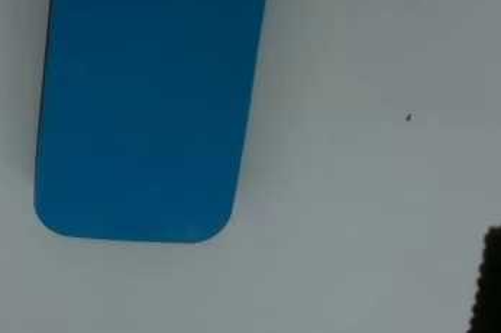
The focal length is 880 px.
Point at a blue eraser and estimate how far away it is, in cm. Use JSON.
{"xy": [161, 13], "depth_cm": 19.6}
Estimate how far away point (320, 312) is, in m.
0.241
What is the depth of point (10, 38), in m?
0.209
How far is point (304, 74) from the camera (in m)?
0.222
